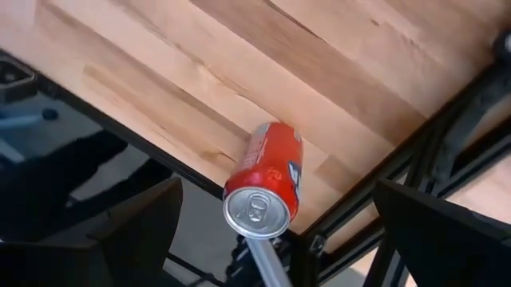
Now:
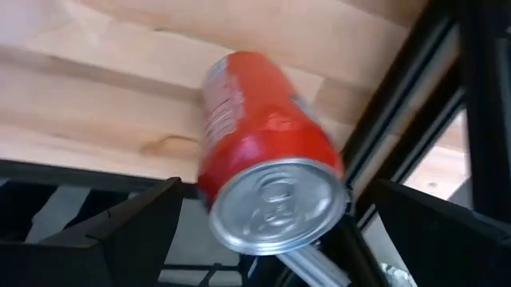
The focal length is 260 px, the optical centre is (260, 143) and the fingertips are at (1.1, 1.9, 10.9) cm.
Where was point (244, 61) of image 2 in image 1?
[276, 132]
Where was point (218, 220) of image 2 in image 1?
[227, 204]
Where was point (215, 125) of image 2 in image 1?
[246, 161]
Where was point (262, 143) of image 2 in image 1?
[261, 178]
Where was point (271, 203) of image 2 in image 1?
[254, 207]
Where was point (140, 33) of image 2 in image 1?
[230, 93]
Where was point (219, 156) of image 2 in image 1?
[240, 176]
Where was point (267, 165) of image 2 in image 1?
[259, 189]
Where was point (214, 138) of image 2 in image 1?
[242, 166]
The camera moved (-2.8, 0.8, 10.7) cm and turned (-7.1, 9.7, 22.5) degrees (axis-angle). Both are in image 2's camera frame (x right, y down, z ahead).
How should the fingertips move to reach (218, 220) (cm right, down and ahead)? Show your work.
In image 1: (227, 204)
Lens distortion: small
Corrected for the turn = (227, 204) rotated by (7.1, -9.7, -22.5) degrees = (204, 189)
Disparity in y = 189 - 220 = -31 px
Pixels from centre = 189 - 143 = 46 px
Depth = (focal length · move down - pixels from centre · move ahead) / disparity = (260 · 0.8 - 46 · 10.7) / (-31) = (208 - 492.2) / (-31) = -284.2 / (-31) = 9.2 cm
Right of the camera = (x - centre x) · depth / focal length = (218 - 260) · 9.2 / 260 = -1.5 cm
Down from the camera = (y - centre y) · depth / focal length = (220 - 143) · 9.2 / 260 = 2.7 cm
From the fingertips = (right, down, depth) - fingertips = (-1.5, 2.7, 9.2) - (1.1, 1.9, 10.9) = (-2.6, 0.8, -1.7) cm
If I closed now, would that point be between the fingertips? maybe
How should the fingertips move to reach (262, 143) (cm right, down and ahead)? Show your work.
In image 1: (261, 178)
Lens distortion: small
Corrected for the turn = (261, 178) rotated by (7.1, -9.7, -22.5) degrees = (225, 152)
Disparity in x = 225 - 262 = -37 px
Pixels from centre = 225 - 260 = -35 px
Depth = (focal length · move right - pixels from centre · move ahead) / disparity = (260 · (-2.8) - (-35) · 10.7) / (-37) = (-728 - (-374.5)) / (-37) = -353.5 / (-37) = 9.6 cm
Right of the camera = (x - centre x) · depth / focal length = (262 - 260) · 9.6 / 260 = 0.1 cm
Down from the camera = (y - centre y) · depth / focal length = (143 - 143) · 9.6 / 260 = 0.0 cm
From the fingertips = (right, down, depth) - fingertips = (0.1, 0.0, 9.6) - (1.1, 1.9, 10.9) = (-1.0, -1.9, -1.3) cm
If I closed now, would that point be between the fingertips? no
